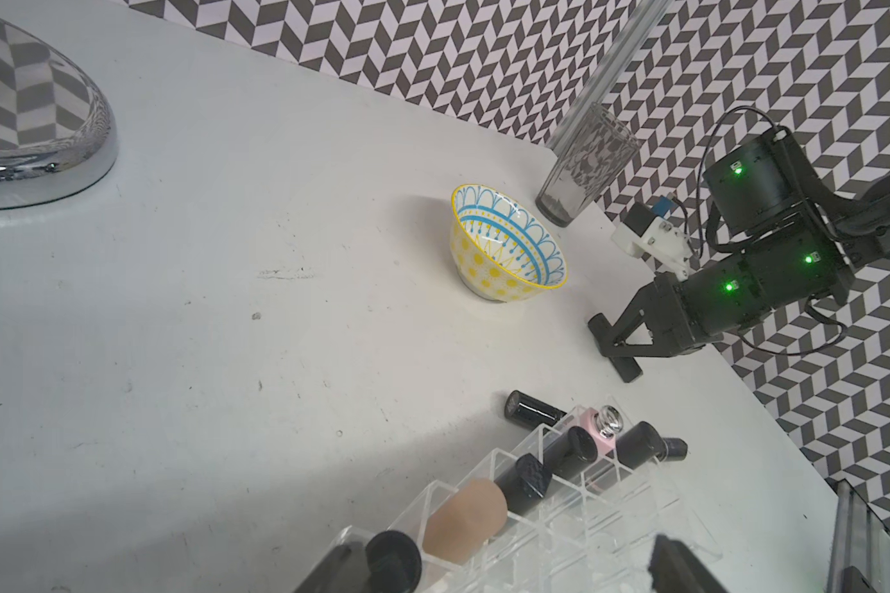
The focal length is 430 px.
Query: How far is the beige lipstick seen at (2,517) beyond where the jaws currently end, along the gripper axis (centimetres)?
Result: 4.1
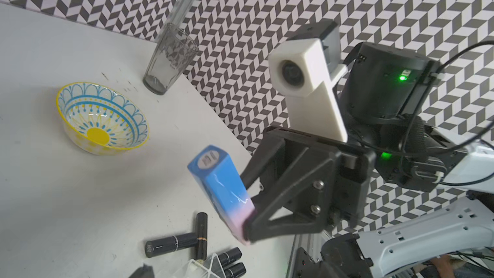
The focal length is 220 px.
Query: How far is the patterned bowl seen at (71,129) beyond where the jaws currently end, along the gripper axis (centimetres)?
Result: 19.6
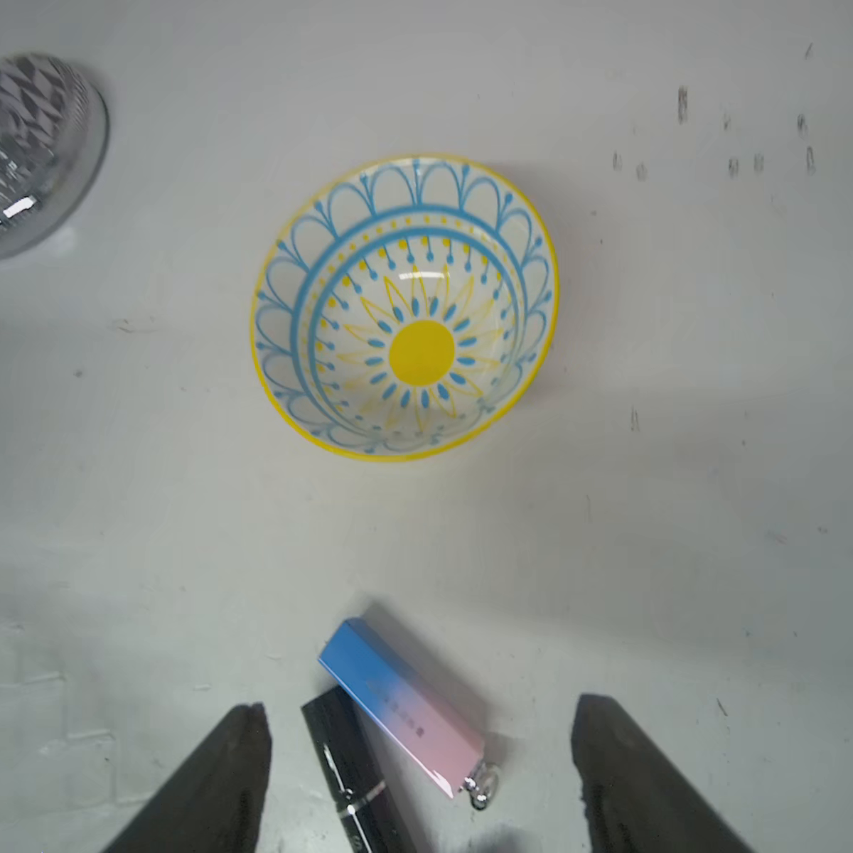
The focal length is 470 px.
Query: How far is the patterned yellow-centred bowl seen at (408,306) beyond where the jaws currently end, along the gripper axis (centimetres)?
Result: 16.4
